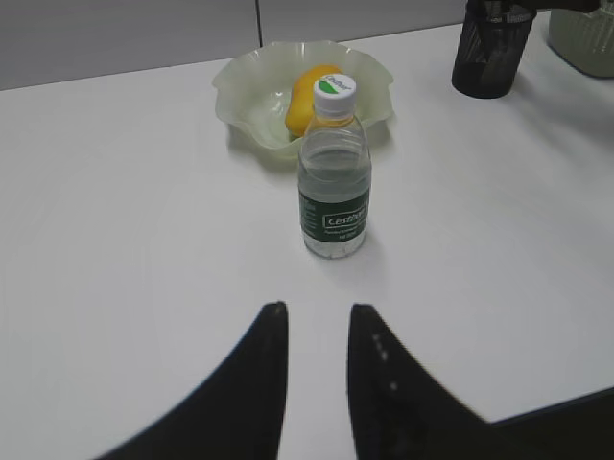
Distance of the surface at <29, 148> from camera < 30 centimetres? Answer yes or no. no
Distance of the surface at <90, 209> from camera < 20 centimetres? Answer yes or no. no
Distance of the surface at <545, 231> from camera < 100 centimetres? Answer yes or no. yes
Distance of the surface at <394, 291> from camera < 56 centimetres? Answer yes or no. yes
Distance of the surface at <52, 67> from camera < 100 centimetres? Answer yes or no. yes
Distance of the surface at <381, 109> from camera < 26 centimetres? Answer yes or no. no
